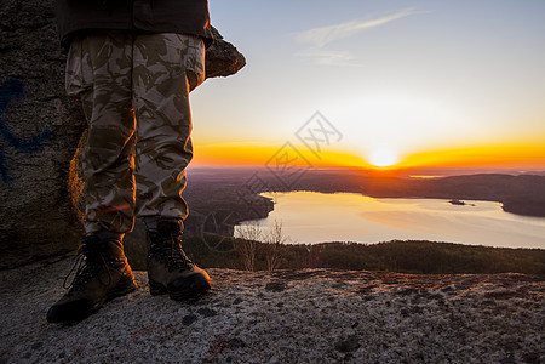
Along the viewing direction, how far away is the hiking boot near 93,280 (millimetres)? 1019mm
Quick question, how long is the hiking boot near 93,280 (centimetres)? 28.6cm
